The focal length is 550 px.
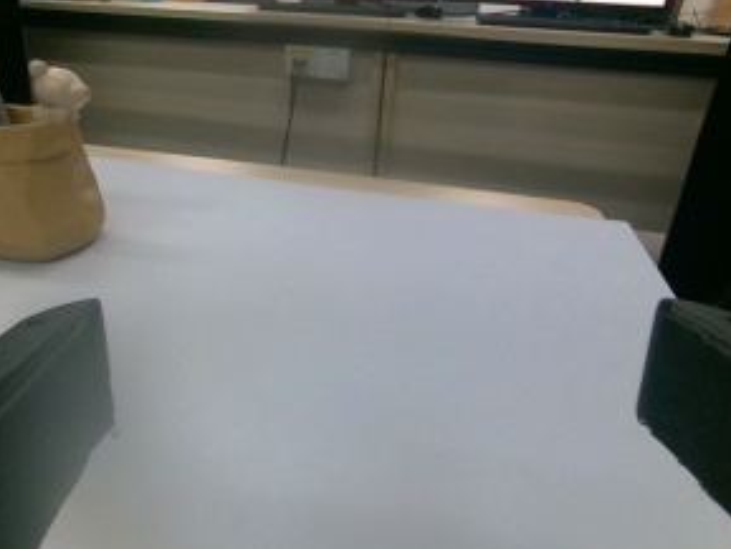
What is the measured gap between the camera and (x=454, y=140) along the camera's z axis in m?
1.528

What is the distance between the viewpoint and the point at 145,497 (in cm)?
17.4

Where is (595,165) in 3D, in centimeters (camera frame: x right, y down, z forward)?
(59.3, -28.2, 147.6)

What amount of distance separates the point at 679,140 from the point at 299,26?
38.83 inches

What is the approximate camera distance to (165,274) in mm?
306

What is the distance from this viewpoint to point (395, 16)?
4.988 ft

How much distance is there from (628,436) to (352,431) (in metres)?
0.109

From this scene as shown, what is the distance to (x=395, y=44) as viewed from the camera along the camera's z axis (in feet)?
4.623

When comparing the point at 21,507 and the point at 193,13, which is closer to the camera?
the point at 21,507

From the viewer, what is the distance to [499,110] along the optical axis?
1468 mm

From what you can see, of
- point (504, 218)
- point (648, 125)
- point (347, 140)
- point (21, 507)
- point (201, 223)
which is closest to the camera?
point (21, 507)

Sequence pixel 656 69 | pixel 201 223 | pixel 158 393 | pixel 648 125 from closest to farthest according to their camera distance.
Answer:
1. pixel 158 393
2. pixel 201 223
3. pixel 656 69
4. pixel 648 125

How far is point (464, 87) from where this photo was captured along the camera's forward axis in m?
1.459

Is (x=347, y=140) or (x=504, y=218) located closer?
(x=504, y=218)

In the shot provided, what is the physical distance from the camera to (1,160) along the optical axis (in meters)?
0.276

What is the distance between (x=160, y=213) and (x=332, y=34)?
3.815ft

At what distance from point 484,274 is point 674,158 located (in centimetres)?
131.9

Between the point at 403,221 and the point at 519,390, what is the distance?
18.9 cm

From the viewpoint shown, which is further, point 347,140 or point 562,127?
point 347,140

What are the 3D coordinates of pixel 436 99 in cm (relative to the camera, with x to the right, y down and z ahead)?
(18.6, -46.6, 148.9)

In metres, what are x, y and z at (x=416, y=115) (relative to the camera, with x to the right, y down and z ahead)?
(0.135, -0.434, 1.517)

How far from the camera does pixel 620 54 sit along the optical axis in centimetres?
125.5

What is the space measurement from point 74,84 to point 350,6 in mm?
1554
